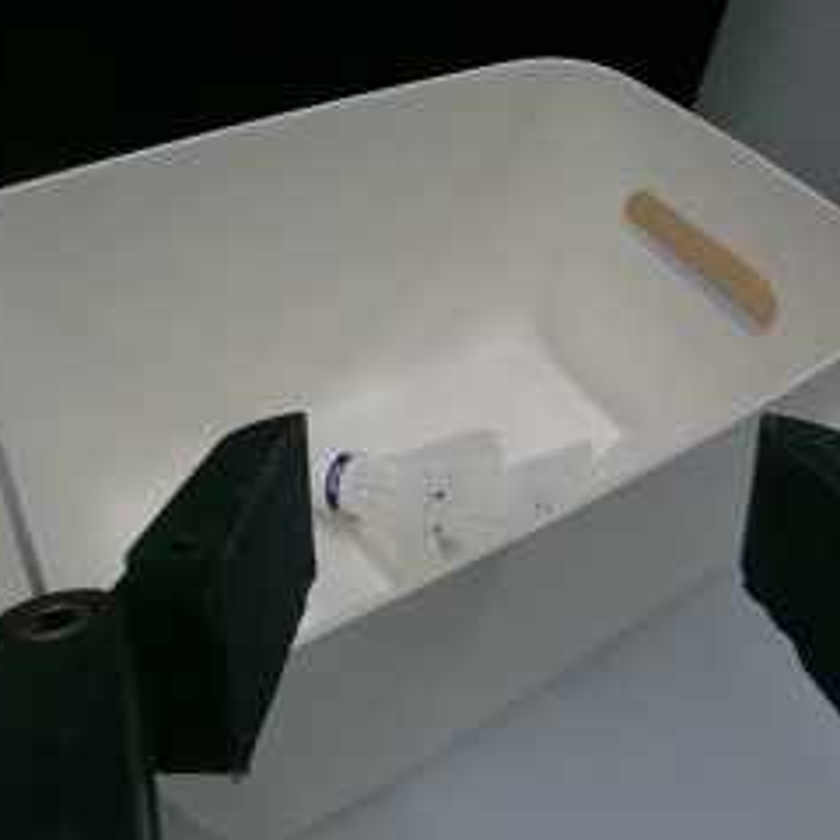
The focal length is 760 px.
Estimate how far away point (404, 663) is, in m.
0.175
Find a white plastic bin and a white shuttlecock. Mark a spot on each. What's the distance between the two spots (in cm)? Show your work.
White plastic bin: at (369, 264), depth ≈ 32.7 cm
White shuttlecock: at (498, 498), depth ≈ 30.8 cm
Difference in the image plane ≈ 11.3 cm
Depth difference = 32.7 - 30.8 = 1.9 cm
Total distance = √(difference in the image plane² + depth difference²) = √(11.3² + 1.9²) = 11.5 cm
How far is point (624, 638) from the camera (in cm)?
30.2
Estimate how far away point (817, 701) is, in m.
0.289
